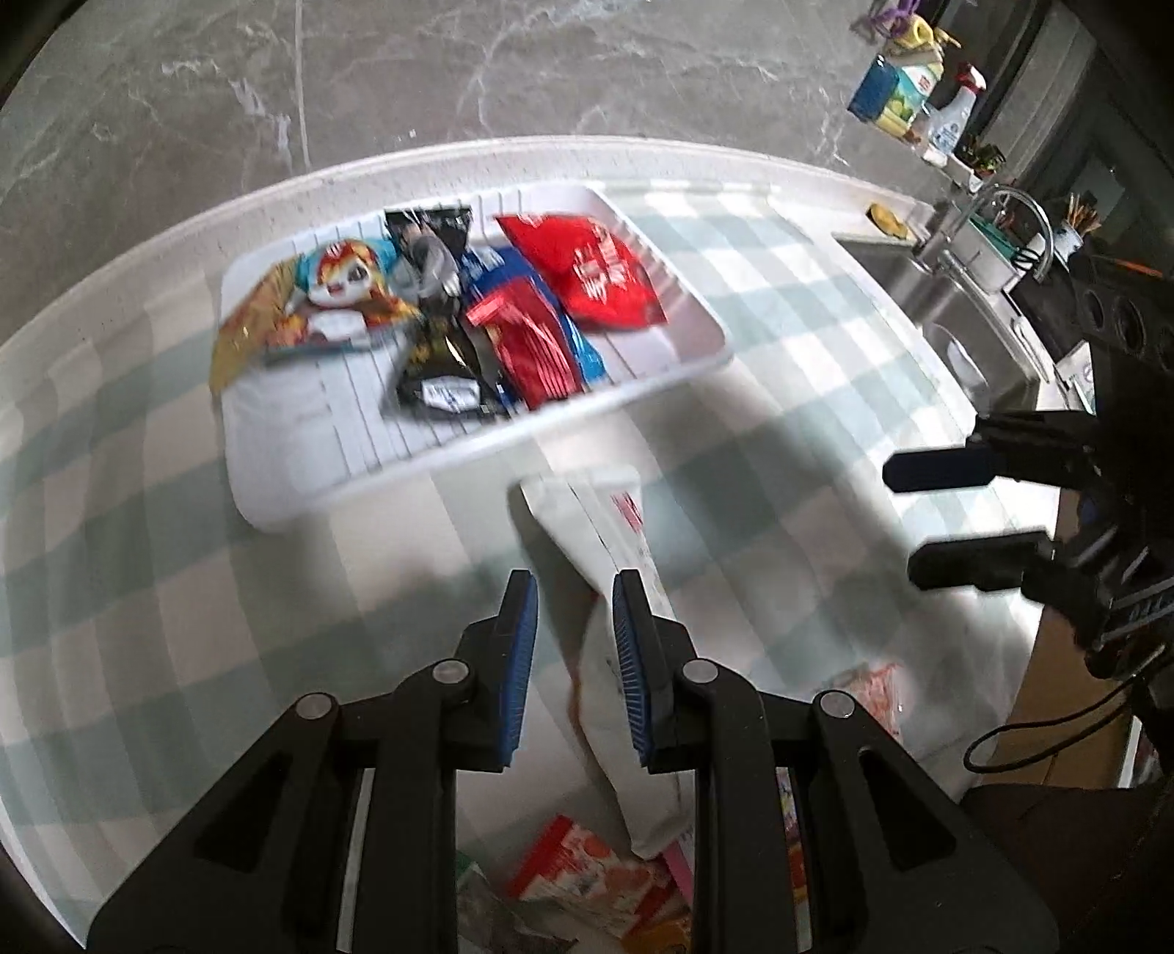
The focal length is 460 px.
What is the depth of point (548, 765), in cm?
15.9
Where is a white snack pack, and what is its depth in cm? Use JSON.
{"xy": [588, 511], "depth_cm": 18.8}
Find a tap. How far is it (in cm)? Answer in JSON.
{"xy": [931, 249], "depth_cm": 64.9}
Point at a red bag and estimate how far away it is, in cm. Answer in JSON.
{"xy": [519, 319], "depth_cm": 19.5}
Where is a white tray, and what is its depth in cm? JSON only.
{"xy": [312, 428], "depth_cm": 20.2}
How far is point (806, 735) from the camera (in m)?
0.06
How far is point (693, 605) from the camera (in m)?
0.20
